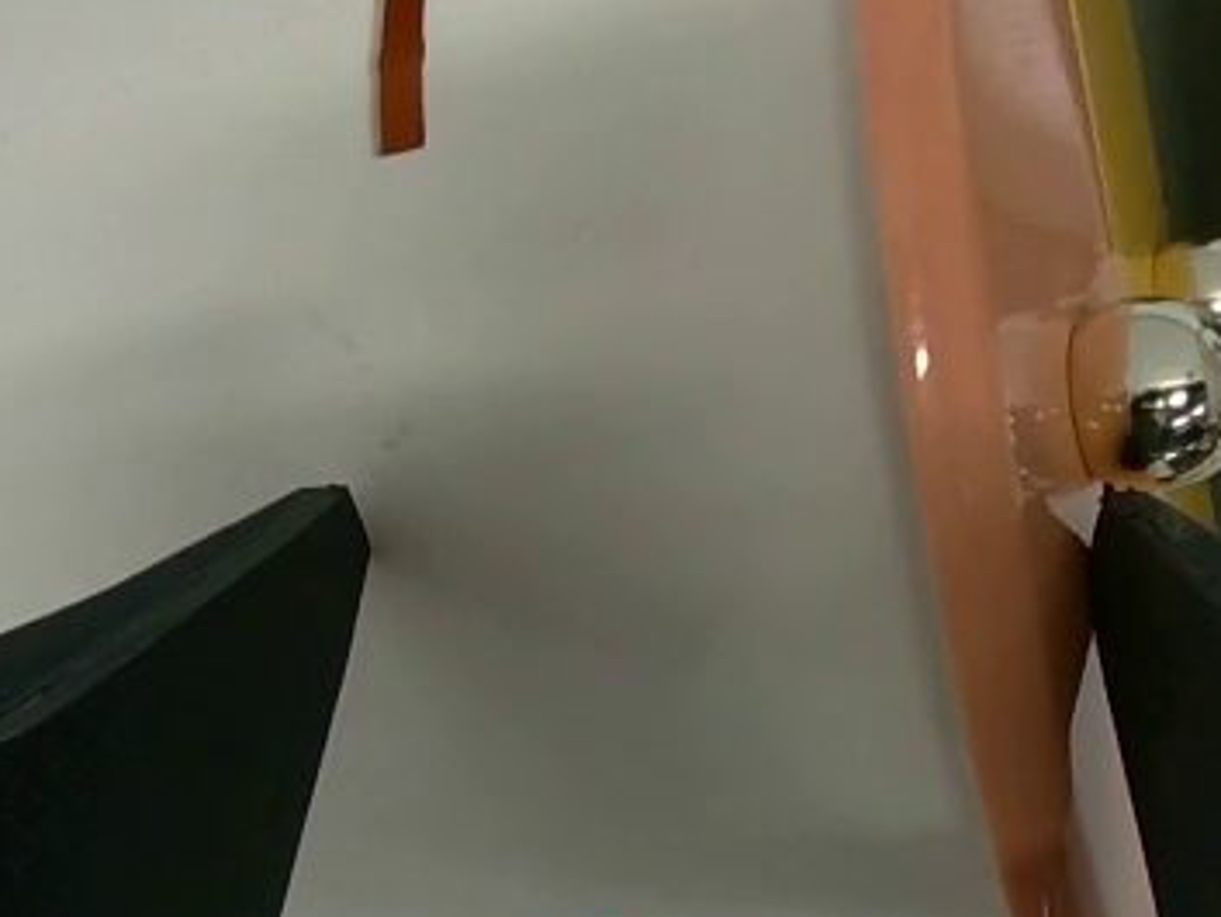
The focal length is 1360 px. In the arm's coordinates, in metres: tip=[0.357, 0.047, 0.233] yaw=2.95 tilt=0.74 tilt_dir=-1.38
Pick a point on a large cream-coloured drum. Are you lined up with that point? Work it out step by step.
Large cream-coloured drum: at (558, 147)
Going straight down, the gripper lands at: (712, 522)
Error right in the image ≈ -0.006 m
Error up in the image ≈ 0.042 m
Image right, in the arm's axes = (cos(yaw), sin(yaw)) = (cos(2.95), sin(2.95)) = (-0.982, 0.190)
Image up, in the arm's axes = (-sin(yaw), cos(yaw)) = (-0.190, -0.982)
Move = error right × image right + error up × image up = -0.006 × (-0.982, 0.190) + 0.042 × (-0.190, -0.982) = (-0.002, -0.042) m
New position = tip + move = (0.357, 0.047) + (-0.002, -0.042) = (0.355, 0.005) m
Distance to move = √((-0.002)² + (-0.042)²) = 0.042 m
Lined up (within 0.02 m)? 0.042 ≥ 0.02, so no
